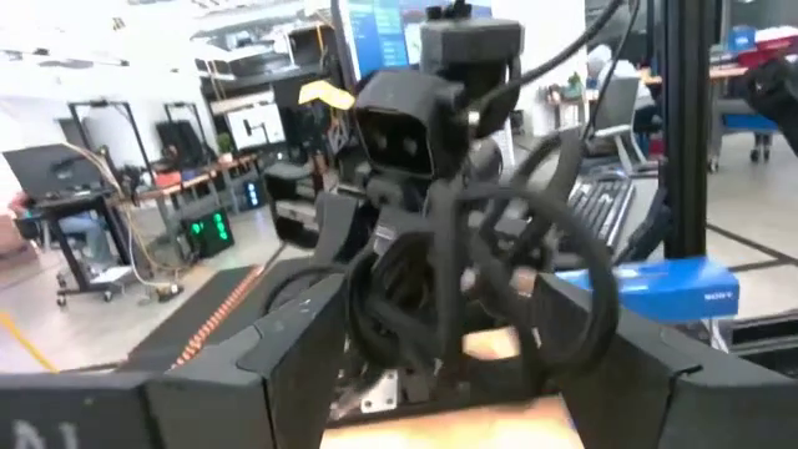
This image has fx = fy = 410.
Q1. Please tell me the depth of the blue controller box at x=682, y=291 as seen from the camera. Report lengths in inches. Answer in a sentence.
A1. The camera is 16.2 inches from the blue controller box.

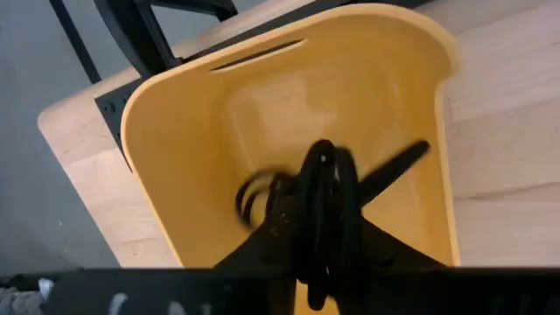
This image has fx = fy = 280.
Q2. Please tell me the depth of the yellow bin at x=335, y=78 as seen from the camera. Report lengths in inches. Answer in a sentence.
A2. The camera is 6.7 inches from the yellow bin.

